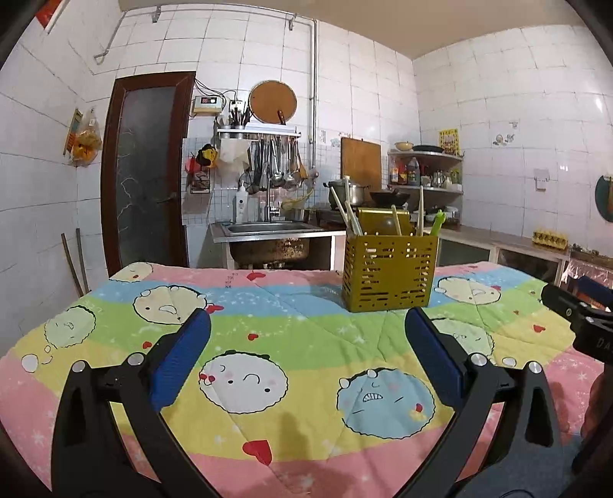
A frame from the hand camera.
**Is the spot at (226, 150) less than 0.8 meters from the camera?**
no

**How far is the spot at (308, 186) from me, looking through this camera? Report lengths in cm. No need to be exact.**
Close to 174 centimeters.

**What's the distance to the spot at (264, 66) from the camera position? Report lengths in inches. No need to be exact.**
Estimated at 56 inches.

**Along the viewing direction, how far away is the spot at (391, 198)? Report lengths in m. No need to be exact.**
About 1.62 meters.

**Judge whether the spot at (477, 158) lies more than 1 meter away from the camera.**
yes

